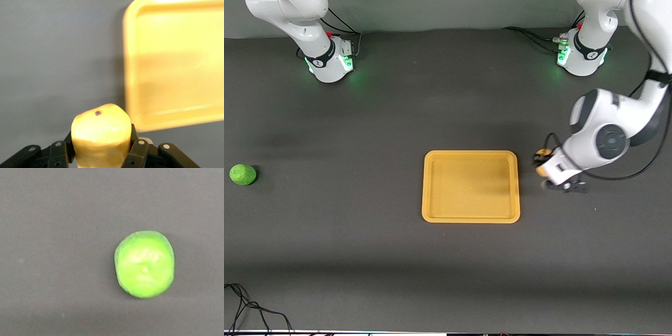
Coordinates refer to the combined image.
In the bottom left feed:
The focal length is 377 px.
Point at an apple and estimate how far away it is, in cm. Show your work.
Location: (145, 263)
Edges: (114, 264), (175, 264)
Apparent size = 175 - 114 = 61 px
True size ≈ 6.5 cm
Distance = focal length × true size / apparent size = 377 × 6.5 / 61 = 40.2 cm
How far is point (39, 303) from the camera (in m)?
0.472
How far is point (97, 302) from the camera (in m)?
0.470
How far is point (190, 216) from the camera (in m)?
0.452
